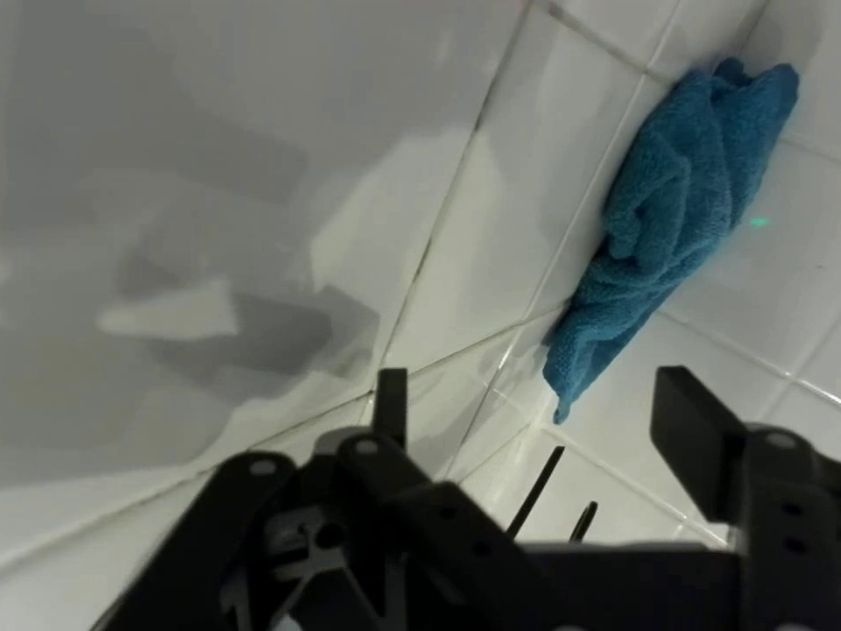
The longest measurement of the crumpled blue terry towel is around 7in.
